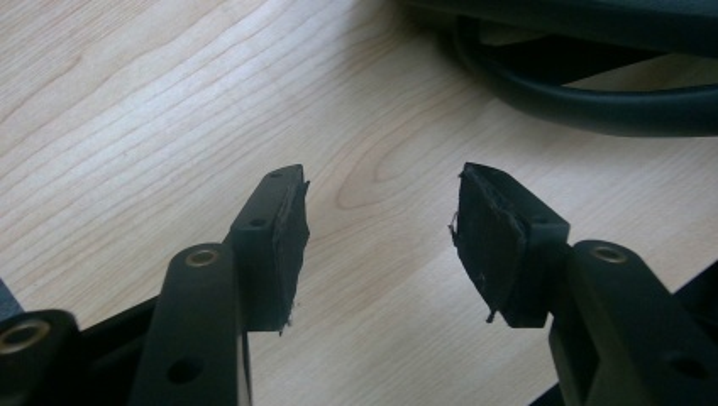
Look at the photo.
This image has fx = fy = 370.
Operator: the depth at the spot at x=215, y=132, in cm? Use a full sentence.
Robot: The camera sees the spot at x=215, y=132 at a depth of 17.5cm.
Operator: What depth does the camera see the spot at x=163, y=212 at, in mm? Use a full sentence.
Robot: The spot at x=163, y=212 sits 173mm from the camera.
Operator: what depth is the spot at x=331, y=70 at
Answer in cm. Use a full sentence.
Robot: Measured from the camera, the spot at x=331, y=70 is 17.6cm away.
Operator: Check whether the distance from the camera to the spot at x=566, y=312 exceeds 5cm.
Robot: Yep.
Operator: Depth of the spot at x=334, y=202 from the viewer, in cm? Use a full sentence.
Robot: From the lens, the spot at x=334, y=202 is about 17.4cm away.
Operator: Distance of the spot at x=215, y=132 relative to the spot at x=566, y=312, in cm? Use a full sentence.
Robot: As the crow flies, the spot at x=566, y=312 to the spot at x=215, y=132 is 16.0cm.
